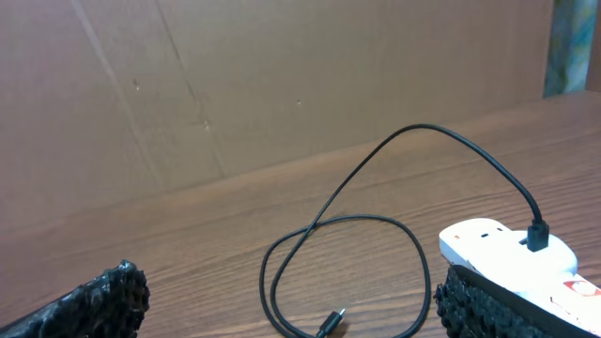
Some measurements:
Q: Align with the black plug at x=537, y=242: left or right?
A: right
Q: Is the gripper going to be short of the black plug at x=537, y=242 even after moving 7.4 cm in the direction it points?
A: yes
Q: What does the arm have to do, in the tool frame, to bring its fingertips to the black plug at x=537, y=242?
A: right 18.2 cm; down 7.6 cm; forward 11.5 cm
